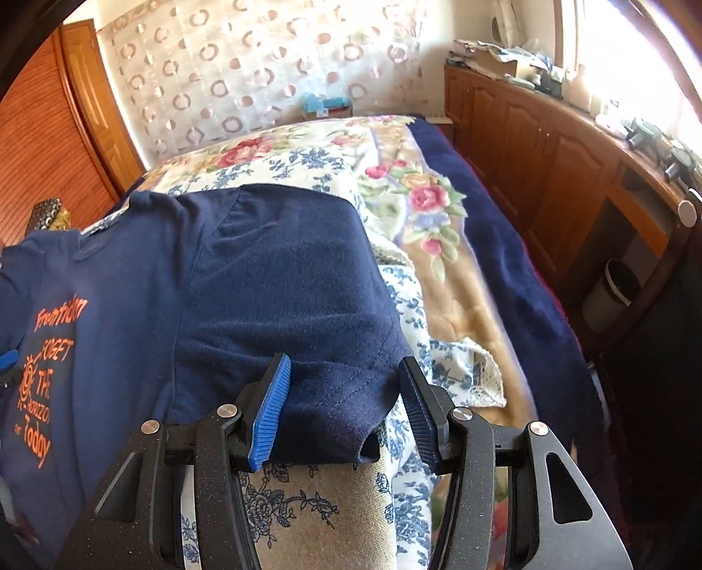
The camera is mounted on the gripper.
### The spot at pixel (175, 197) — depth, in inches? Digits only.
9.7

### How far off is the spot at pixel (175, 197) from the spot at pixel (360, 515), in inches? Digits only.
12.7

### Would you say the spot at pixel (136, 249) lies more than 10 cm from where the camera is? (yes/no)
Yes

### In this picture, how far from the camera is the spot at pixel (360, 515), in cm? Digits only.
8.0

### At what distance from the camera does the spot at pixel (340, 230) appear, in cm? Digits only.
17.4

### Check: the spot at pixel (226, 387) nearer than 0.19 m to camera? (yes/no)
Yes

